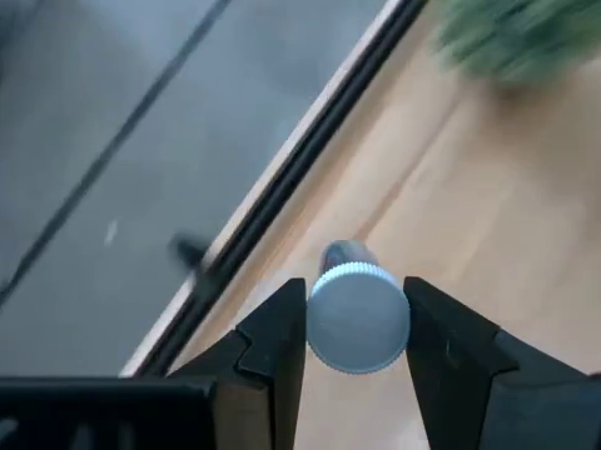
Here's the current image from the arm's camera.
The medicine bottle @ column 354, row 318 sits 0.3 ft from the camera.
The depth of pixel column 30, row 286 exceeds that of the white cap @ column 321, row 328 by 5.4 ft.
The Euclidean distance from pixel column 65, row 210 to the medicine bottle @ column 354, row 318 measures 6.6 ft.
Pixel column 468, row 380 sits 0.2 ft from the camera.
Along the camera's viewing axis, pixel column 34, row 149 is 6.6 ft out.
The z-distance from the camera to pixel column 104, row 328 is 5.1 ft.
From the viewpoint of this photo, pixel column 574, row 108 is 1.2 ft away.
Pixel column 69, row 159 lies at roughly 6.2 ft from the camera.
